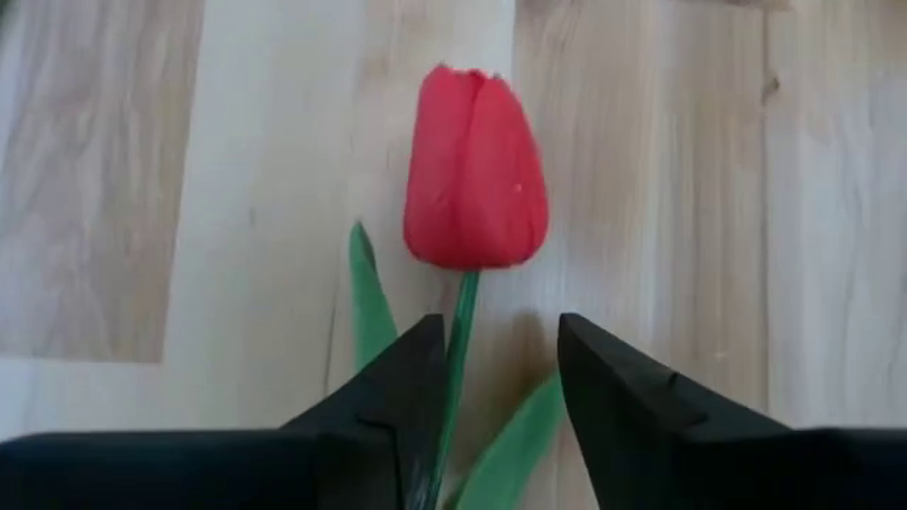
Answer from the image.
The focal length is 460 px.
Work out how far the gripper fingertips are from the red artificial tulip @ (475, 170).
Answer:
0.039 m
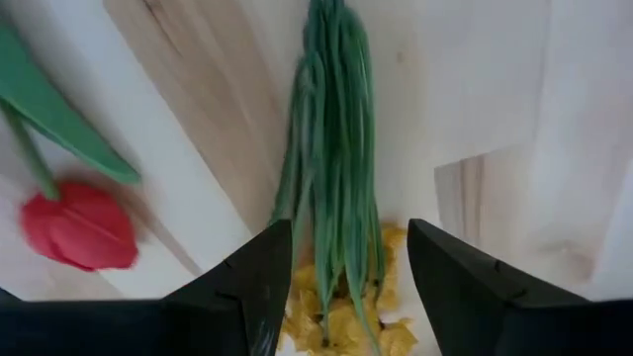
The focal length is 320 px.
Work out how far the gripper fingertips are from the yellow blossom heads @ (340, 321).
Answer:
0.072 m
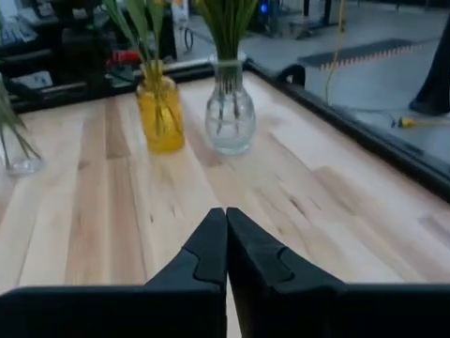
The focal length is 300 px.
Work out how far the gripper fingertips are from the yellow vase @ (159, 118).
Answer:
0.350 m
